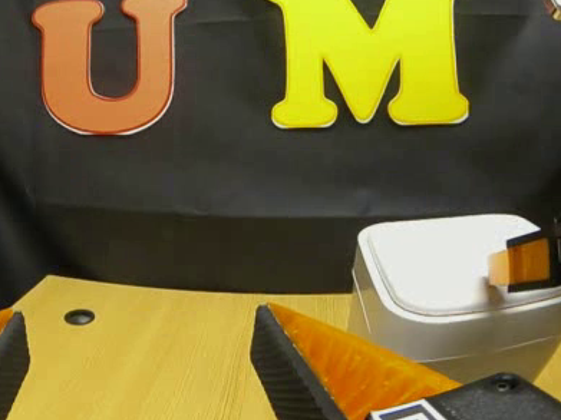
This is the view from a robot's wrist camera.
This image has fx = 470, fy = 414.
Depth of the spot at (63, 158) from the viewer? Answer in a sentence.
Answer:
Looking through the camera, the spot at (63, 158) is about 30.7 inches away.
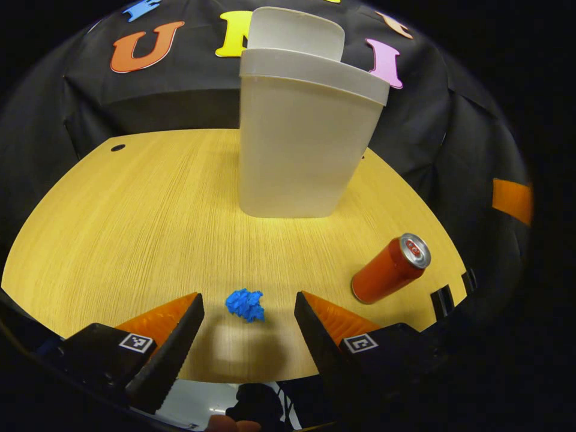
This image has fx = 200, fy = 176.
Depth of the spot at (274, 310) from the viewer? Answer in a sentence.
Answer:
Looking through the camera, the spot at (274, 310) is about 7.3 inches away.
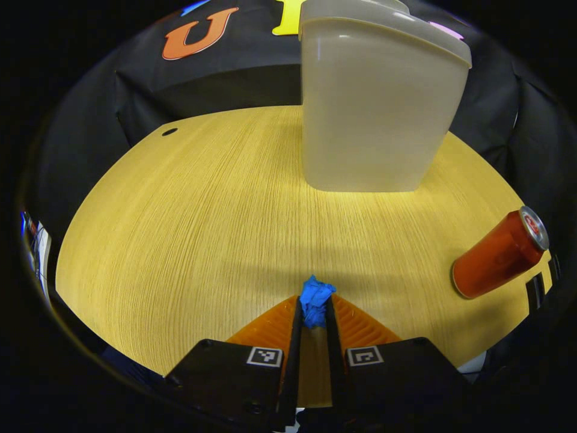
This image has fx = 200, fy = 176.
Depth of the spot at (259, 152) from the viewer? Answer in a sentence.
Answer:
Looking through the camera, the spot at (259, 152) is about 12.7 inches away.
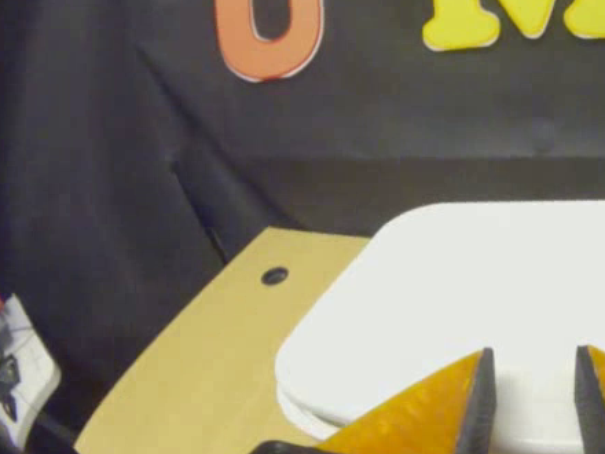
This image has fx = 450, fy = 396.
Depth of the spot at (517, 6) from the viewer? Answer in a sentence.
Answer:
Looking through the camera, the spot at (517, 6) is about 16.7 inches away.
